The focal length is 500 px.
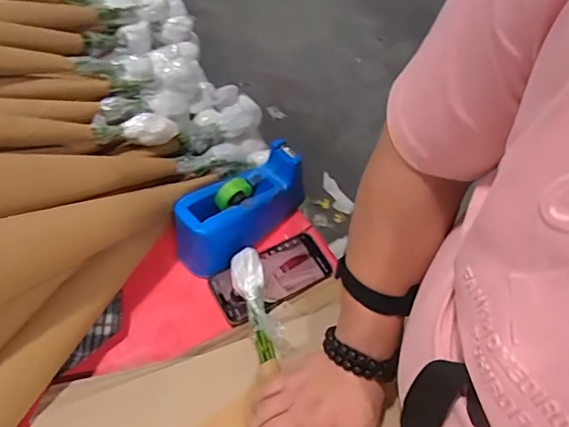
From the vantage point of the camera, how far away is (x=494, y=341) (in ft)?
0.92

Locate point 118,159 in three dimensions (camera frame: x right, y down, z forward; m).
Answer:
(-0.209, -0.068, 0.622)

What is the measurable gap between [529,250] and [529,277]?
0.01m

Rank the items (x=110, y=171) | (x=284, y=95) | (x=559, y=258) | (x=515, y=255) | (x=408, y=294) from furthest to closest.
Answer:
(x=284, y=95), (x=110, y=171), (x=408, y=294), (x=515, y=255), (x=559, y=258)

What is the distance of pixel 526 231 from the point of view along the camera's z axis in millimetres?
253

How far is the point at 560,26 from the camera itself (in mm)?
227

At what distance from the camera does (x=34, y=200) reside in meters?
0.53

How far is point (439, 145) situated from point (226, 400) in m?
0.36

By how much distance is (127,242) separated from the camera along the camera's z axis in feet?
1.95

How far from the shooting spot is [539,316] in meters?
0.25

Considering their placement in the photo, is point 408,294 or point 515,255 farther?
point 408,294

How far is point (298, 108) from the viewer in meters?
2.06

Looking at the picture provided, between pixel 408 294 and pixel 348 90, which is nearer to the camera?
pixel 408 294

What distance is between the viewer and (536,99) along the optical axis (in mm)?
253

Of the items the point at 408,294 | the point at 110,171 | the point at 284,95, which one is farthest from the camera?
the point at 284,95

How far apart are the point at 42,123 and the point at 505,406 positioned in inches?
21.82

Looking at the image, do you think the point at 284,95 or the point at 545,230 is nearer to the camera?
the point at 545,230

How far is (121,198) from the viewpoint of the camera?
58.9 centimetres

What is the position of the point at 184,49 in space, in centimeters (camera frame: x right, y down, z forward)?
(-18.3, -30.1, 90.8)

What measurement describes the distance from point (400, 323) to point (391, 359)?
0.04m

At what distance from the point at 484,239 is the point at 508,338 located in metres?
0.06

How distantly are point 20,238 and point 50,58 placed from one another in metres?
0.29

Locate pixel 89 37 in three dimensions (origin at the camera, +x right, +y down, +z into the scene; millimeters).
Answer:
(-321, -289, 810)
